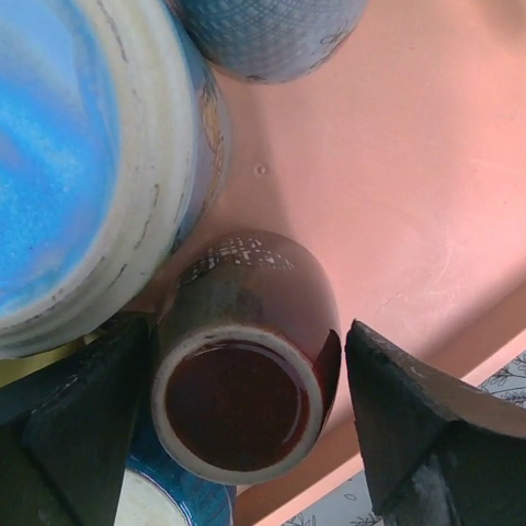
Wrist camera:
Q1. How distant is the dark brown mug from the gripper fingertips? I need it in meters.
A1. 0.040 metres.

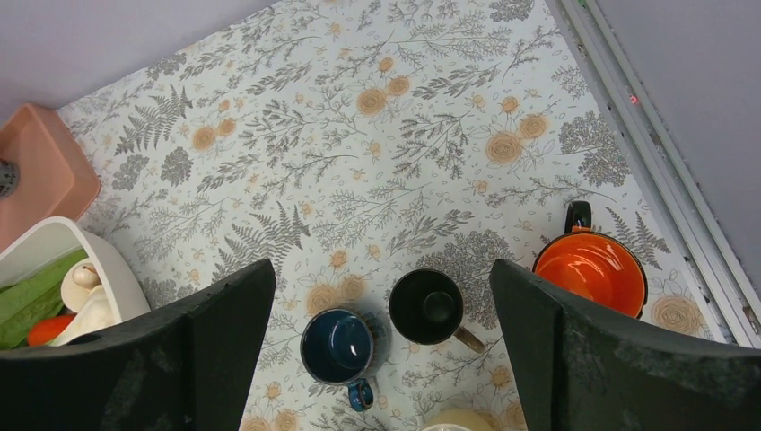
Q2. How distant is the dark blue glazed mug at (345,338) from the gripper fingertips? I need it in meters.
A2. 0.320 metres.

